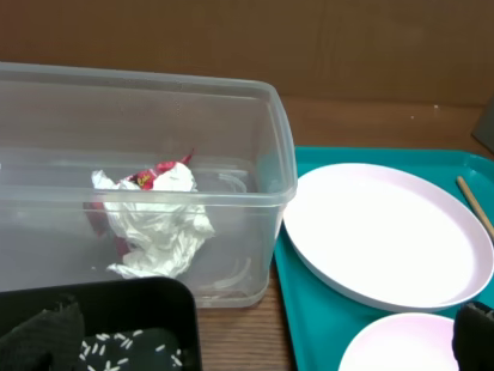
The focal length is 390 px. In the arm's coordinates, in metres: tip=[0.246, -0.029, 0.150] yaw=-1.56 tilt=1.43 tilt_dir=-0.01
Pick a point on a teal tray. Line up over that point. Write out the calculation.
Teal tray: pixel (329, 317)
Spot straight below the gripper: below the picture
Error right in the picture ≈ 0.064 m
Error up in the picture ≈ 0.119 m
Picture right, in the arm's axes = (cos(yaw), sin(yaw)) = (cos(-1.56), sin(-1.56)) = (0.011, -1.000)
Picture up, in the arm's axes = (-sin(yaw), cos(yaw)) = (1.000, 0.011)
Move = error right * picture right + error up * picture up = 0.064 * (0.011, -1.000) + 0.119 * (1.000, 0.011) = (0.120, -0.063) m
Goal = tip + move = (0.246, -0.029) + (0.120, -0.063) = (0.366, -0.092) m
Distance to move = sqrt(0.120^2 + (-0.063)^2) = 0.136 m
Already lined up (within 0.02 m)? 0.136 >= 0.02, so no
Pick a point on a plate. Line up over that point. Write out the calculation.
Plate: pixel (390, 239)
Spot straight below the gripper: below the picture
Error right in the picture ≈ 0.129 m
Error up in the picture ≈ 0.203 m
Picture right, in the arm's axes = (cos(yaw), sin(yaw)) = (cos(-1.56), sin(-1.56)) = (0.011, -1.000)
Picture up, in the arm's axes = (-sin(yaw), cos(yaw)) = (1.000, 0.011)
Move = error right * picture right + error up * picture up = 0.129 * (0.011, -1.000) + 0.203 * (1.000, 0.011) = (0.204, -0.127) m
Goal = tip + move = (0.246, -0.029) + (0.204, -0.127) = (0.450, -0.156) m
Distance to move = sqrt(0.204^2 + (-0.127)^2) = 0.240 m
Already lined up (within 0.02 m)? 0.240 >= 0.02, so no
